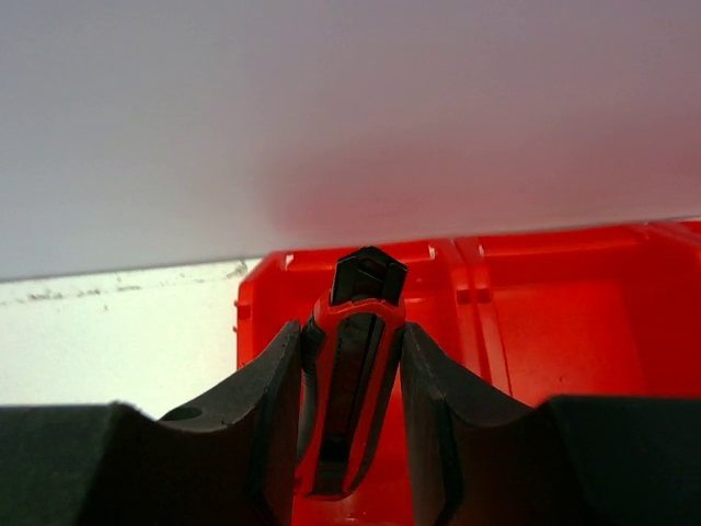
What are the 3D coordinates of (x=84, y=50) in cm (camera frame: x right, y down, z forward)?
(-9.1, -7.2, 14.3)

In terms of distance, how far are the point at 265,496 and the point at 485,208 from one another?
0.212m

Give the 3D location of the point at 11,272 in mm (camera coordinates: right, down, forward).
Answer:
(-250, 5, 309)

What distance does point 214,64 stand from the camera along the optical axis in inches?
5.94

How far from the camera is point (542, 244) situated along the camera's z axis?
10.16 inches

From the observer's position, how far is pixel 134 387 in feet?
0.964

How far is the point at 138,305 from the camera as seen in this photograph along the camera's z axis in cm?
31.4

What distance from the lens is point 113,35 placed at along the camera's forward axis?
0.139m

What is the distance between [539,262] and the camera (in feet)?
0.867

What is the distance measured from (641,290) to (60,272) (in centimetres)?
39.4

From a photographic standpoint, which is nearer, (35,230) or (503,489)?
(503,489)

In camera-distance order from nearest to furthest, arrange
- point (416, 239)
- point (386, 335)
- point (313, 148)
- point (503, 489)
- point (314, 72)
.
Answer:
1. point (503, 489)
2. point (386, 335)
3. point (314, 72)
4. point (313, 148)
5. point (416, 239)

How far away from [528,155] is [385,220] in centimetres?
8.9

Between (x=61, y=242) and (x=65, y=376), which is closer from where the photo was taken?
(x=61, y=242)

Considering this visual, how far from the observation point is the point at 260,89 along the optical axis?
16.2 centimetres

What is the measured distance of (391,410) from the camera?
0.267 meters

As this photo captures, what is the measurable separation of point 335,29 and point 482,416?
12.9 cm
